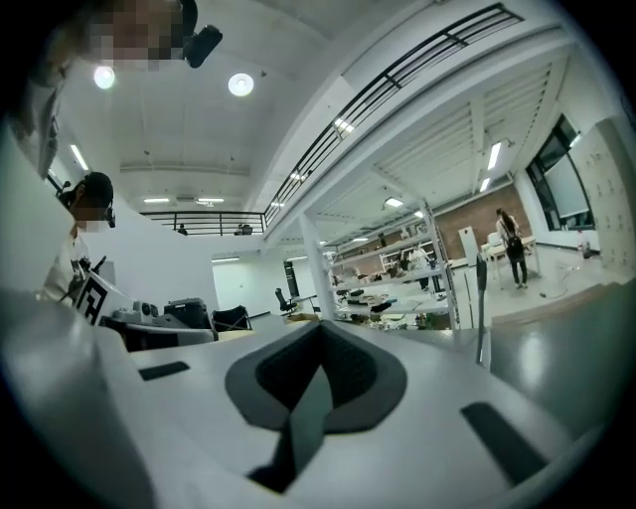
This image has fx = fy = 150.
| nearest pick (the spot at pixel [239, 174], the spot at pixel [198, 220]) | the spot at pixel [198, 220] |
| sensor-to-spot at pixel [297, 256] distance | 747 centimeters |
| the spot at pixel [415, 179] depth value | 294 centimeters |
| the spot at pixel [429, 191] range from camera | 363 centimeters |
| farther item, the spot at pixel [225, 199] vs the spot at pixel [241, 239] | the spot at pixel [225, 199] |
